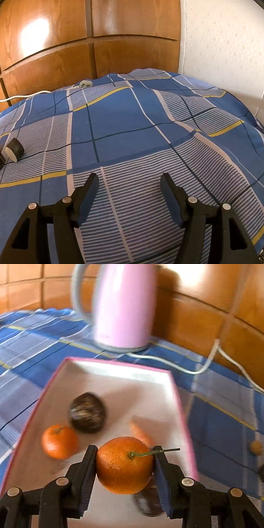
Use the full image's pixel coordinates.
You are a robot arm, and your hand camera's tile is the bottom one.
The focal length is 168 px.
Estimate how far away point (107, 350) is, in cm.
37.2
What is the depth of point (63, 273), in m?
0.48
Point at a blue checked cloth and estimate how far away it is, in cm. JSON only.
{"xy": [16, 368], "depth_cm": 29.1}
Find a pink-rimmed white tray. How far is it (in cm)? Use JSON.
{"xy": [114, 376], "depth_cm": 29.7}
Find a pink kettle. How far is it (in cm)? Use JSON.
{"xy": [125, 300], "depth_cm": 29.3}
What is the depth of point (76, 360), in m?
0.28
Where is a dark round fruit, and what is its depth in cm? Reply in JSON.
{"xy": [87, 412], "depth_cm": 18.6}
